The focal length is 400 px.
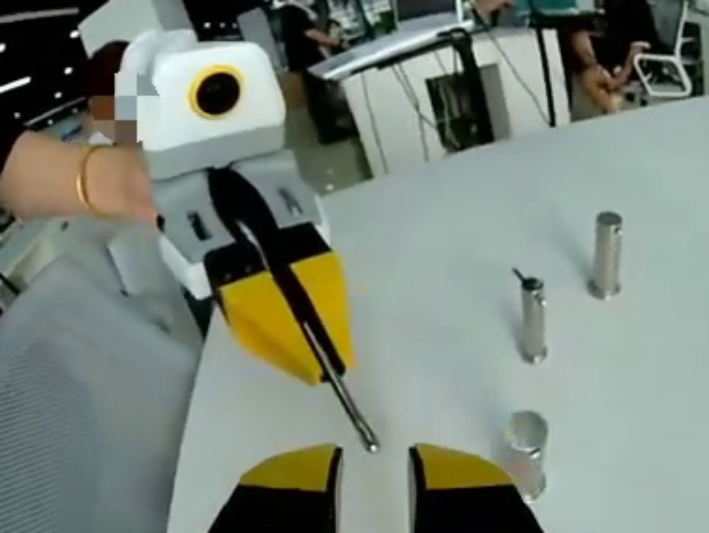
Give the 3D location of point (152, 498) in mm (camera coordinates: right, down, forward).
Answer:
(-171, 196, 265)

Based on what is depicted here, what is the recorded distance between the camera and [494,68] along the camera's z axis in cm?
182.0

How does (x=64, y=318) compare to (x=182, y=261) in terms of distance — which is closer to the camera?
(x=182, y=261)

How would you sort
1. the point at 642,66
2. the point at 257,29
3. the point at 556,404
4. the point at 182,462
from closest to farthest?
1. the point at 556,404
2. the point at 182,462
3. the point at 642,66
4. the point at 257,29

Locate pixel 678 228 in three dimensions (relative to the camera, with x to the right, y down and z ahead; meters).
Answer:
(0.309, -0.038, 0.288)

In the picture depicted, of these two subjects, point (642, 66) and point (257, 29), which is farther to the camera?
point (257, 29)

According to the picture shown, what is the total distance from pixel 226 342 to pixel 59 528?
239mm

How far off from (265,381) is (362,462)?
11.9cm

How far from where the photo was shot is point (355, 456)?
23.0 cm

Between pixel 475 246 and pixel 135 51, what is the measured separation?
1.058 ft

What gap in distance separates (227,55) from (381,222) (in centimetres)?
32.1

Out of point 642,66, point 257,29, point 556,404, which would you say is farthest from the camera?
point 257,29

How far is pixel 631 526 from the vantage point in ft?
0.434

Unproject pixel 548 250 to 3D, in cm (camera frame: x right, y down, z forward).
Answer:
(17.4, -1.5, 32.9)

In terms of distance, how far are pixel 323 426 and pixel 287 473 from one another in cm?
17.6

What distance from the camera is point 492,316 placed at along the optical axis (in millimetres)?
290

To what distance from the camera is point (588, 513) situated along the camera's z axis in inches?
5.91

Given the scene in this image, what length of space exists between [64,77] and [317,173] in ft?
11.845

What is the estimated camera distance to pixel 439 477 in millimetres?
86

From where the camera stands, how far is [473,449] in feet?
0.684

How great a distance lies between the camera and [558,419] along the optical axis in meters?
0.203

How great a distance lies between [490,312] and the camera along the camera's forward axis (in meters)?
0.294
